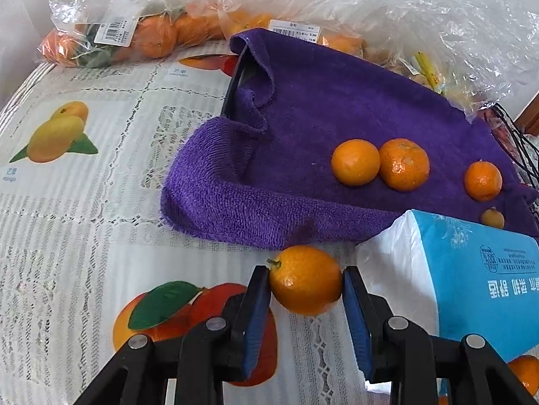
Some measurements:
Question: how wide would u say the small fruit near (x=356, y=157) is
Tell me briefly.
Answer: Best guess: 3 centimeters.

